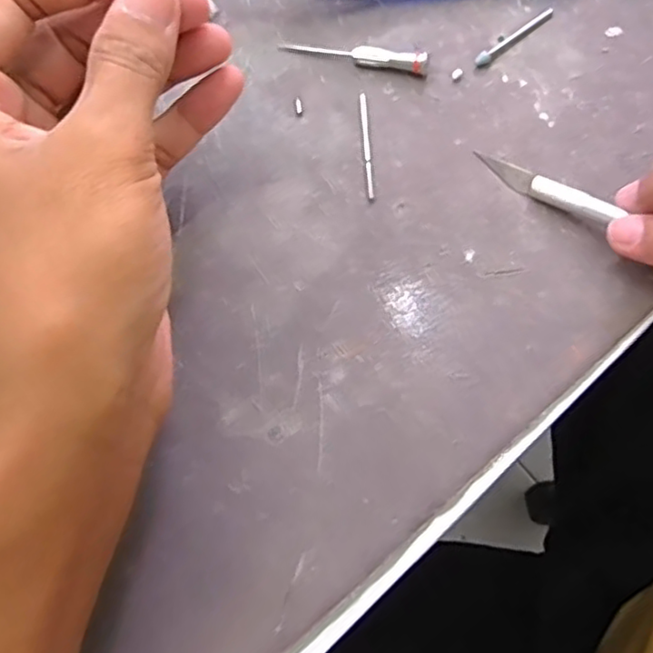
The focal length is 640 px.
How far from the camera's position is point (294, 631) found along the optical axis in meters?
0.20

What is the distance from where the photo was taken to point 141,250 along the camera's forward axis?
158 millimetres

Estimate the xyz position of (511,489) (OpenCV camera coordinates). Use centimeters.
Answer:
(26.3, 21.9, 93.1)

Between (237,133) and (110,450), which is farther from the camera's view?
(237,133)

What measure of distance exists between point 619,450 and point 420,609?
208mm

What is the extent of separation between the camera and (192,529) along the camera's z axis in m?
0.21

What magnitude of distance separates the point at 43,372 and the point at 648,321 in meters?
0.18

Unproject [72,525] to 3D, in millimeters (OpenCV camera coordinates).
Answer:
(-53, 40, 155)

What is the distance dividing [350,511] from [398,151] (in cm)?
12.2

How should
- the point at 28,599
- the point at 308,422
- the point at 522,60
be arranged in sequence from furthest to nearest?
1. the point at 522,60
2. the point at 308,422
3. the point at 28,599

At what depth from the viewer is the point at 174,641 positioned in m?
0.20

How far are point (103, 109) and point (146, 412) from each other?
77mm

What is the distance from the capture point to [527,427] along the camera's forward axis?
0.667 ft

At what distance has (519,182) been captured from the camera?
219 mm

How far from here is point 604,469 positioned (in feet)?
1.81

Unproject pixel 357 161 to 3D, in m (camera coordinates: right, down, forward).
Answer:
(0.012, -0.062, 0.229)

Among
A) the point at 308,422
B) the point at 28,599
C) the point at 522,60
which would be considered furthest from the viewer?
the point at 522,60

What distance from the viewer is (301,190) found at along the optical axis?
0.750 feet

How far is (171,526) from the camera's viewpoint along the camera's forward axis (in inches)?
8.26

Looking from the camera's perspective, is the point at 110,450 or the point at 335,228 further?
the point at 335,228

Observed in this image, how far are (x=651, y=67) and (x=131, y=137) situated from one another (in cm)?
19.6

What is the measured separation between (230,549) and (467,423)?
78 millimetres

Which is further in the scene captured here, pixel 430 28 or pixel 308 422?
pixel 430 28
